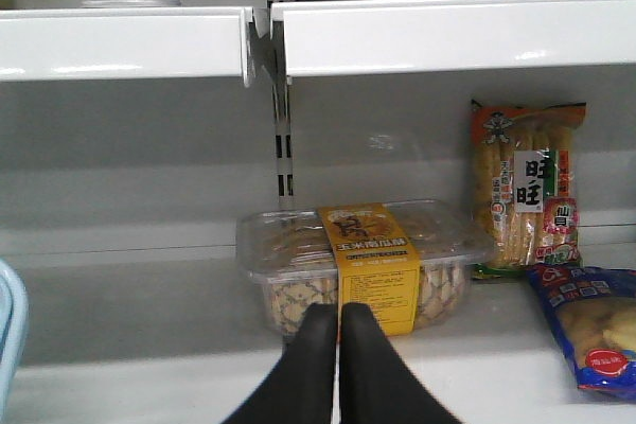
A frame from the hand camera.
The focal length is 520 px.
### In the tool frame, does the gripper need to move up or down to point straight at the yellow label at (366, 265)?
down

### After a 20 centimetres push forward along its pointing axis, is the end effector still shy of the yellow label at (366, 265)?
yes

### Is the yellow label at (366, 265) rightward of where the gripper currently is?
yes

